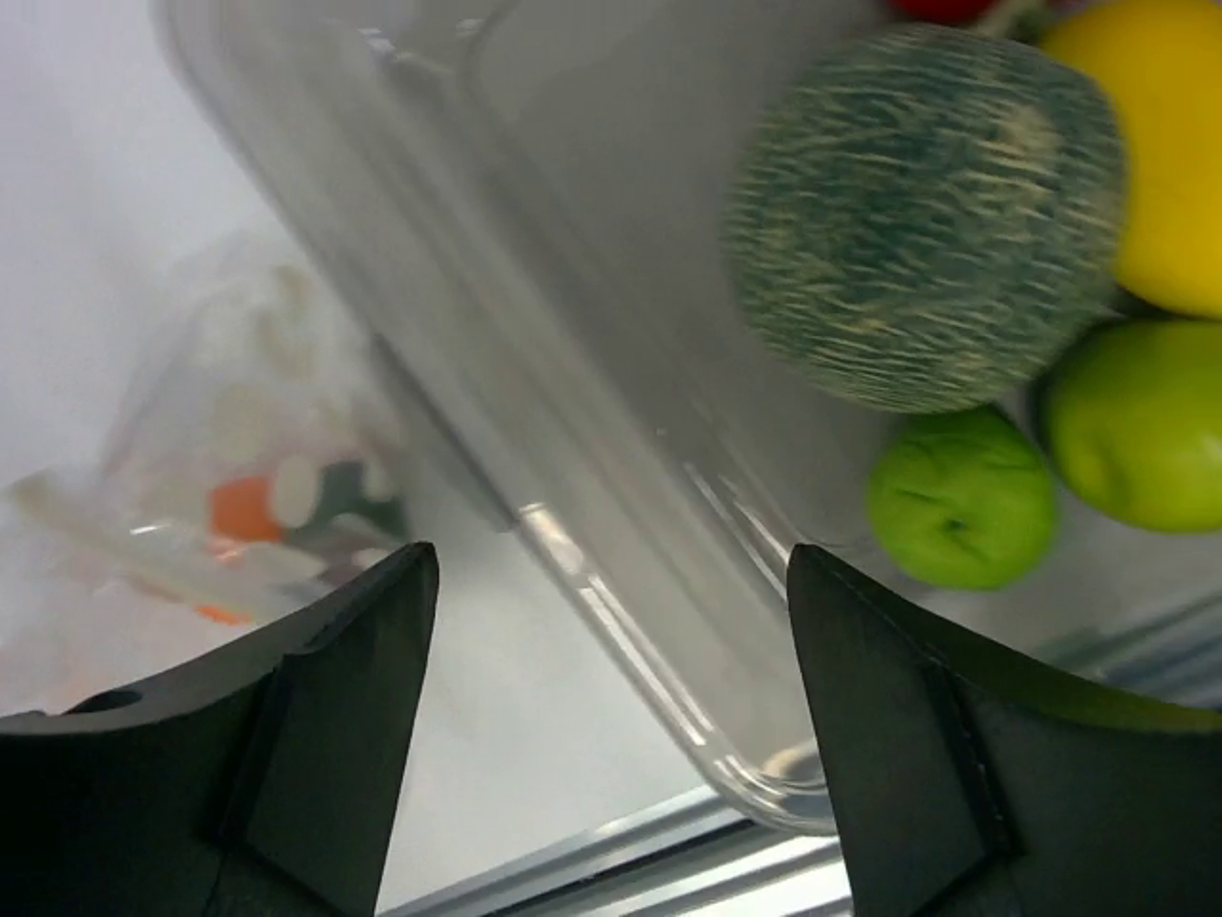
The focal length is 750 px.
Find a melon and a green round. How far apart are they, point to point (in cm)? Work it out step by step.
Melon: pixel (928, 211), depth ≈ 19.2 cm
Green round: pixel (961, 499), depth ≈ 25.5 cm
Difference in the image plane ≈ 8.6 cm
Depth difference = 25.5 - 19.2 = 6.3 cm
Distance = √(difference in the image plane² + depth difference²) = √(8.6² + 6.3²) = 10.7 cm
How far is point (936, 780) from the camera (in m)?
0.082
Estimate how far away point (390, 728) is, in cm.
12.1
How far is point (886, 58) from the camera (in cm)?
20.6
